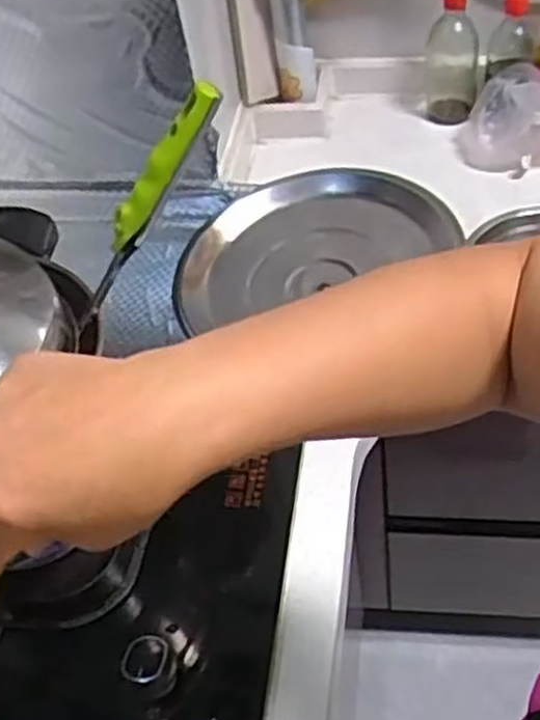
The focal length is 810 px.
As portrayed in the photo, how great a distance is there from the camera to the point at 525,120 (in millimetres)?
1241

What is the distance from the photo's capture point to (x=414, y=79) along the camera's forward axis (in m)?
1.533

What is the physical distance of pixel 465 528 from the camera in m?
1.342

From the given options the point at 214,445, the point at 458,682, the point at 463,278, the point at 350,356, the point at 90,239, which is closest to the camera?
the point at 214,445

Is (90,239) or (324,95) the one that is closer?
(90,239)

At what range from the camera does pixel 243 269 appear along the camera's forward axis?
117.6cm

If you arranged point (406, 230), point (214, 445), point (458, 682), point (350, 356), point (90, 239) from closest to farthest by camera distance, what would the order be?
point (214, 445)
point (350, 356)
point (406, 230)
point (90, 239)
point (458, 682)

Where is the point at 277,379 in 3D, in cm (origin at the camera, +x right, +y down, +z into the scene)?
(0.4, 0.9, 36.5)

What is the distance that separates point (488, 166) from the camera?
1.331m

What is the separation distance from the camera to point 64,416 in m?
0.345

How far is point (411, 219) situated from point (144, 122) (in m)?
0.452

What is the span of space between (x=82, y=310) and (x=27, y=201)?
0.703 metres

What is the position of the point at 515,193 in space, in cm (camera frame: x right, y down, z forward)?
(39.3, -26.4, 129.8)

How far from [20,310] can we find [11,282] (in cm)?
3.0

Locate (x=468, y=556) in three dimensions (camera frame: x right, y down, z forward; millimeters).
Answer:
(354, 351, 1390)

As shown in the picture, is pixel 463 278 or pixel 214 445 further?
pixel 463 278

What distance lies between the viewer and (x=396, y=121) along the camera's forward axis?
58.39 inches

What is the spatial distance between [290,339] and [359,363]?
35 millimetres

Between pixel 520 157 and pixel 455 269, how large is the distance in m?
0.934

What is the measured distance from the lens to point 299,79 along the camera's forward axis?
1500mm

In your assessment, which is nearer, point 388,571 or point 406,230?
point 406,230

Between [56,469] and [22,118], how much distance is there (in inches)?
44.68

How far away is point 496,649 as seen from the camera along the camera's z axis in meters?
1.644
